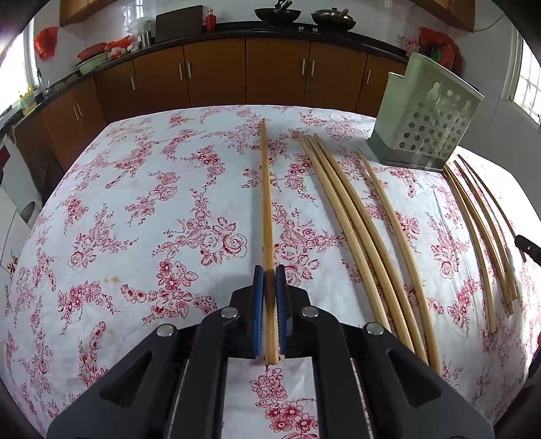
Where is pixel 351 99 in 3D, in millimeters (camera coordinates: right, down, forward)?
(549, -811, 1165)

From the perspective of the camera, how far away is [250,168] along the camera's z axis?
7.76 inches

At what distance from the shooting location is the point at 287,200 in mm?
173

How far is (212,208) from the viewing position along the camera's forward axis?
0.163 m

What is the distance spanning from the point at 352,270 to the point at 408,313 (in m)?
0.054

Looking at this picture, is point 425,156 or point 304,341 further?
point 425,156

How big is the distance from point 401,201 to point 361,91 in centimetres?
133.7

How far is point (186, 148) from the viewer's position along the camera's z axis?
21.8cm

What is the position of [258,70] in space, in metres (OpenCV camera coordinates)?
(-0.071, -0.899, 1.027)

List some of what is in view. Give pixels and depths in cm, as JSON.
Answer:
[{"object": "pale green perforated utensil holder", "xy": [424, 118], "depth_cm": 16.4}, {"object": "wooden chopstick", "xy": [266, 203], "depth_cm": 16.4}]

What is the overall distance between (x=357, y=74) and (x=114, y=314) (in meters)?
1.505

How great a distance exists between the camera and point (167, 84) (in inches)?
40.52

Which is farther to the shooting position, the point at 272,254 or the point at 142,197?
the point at 142,197

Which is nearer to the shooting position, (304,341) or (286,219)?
(304,341)

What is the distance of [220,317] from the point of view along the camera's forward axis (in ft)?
0.228

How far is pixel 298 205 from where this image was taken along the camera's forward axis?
6.67 inches

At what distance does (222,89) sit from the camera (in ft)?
3.668

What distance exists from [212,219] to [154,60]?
1.406 m
